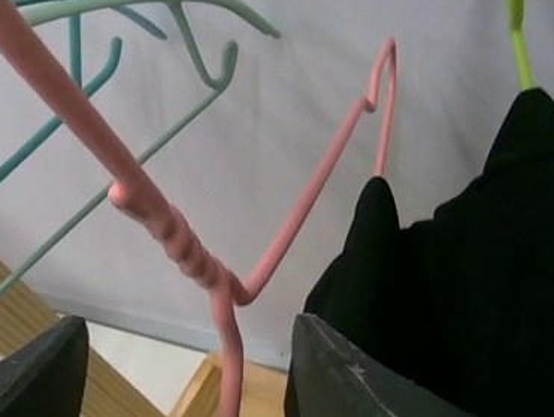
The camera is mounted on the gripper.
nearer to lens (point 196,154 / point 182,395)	Point 196,154.
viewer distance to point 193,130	44.5 cm.
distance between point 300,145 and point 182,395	31.7 cm.
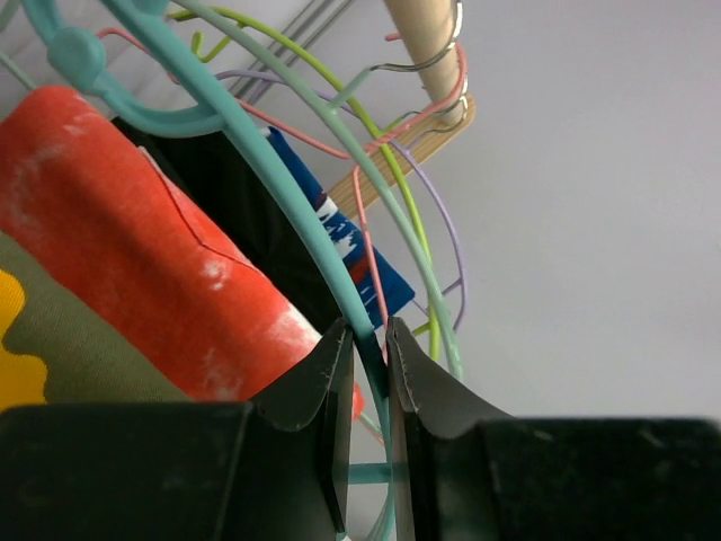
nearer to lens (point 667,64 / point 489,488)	Point 489,488.
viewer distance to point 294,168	49.0 cm.
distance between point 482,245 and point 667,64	32.2 cm.
